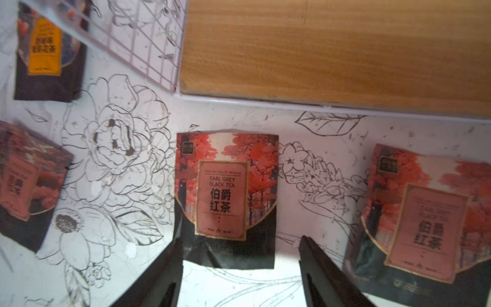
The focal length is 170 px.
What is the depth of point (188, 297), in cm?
13.1
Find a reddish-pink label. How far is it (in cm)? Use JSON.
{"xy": [222, 177], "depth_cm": 12.1}
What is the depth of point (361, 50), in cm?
10.1
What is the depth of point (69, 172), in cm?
15.0
